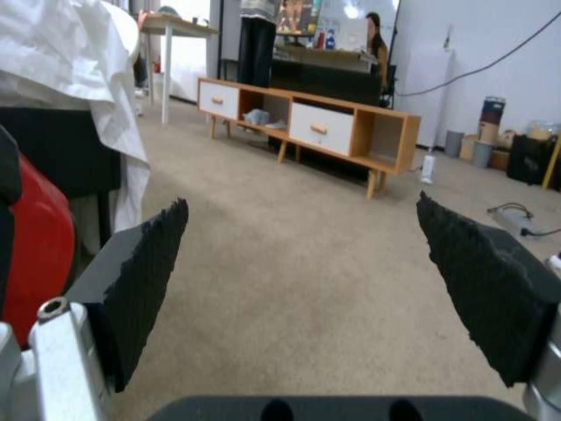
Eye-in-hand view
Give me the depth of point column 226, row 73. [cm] 411.6 centimetres
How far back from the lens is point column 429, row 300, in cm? 86.9 centimetres
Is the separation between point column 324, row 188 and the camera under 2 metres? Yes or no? Yes
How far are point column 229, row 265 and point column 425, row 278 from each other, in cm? 66.9 centimetres
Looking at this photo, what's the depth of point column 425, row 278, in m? 0.980 metres
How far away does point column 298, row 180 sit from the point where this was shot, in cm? 175.4 centimetres
